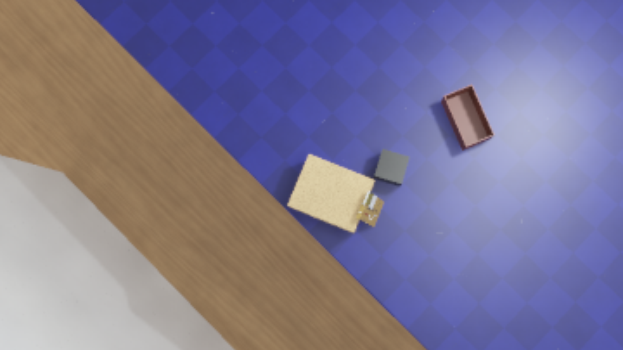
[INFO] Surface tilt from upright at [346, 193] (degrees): 90
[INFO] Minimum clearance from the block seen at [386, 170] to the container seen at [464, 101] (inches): 3.2
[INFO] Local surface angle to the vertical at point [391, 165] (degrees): 90
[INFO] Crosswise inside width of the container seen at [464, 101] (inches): 1.7
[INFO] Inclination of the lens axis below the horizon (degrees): 83
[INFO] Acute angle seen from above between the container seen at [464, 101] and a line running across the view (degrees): 68
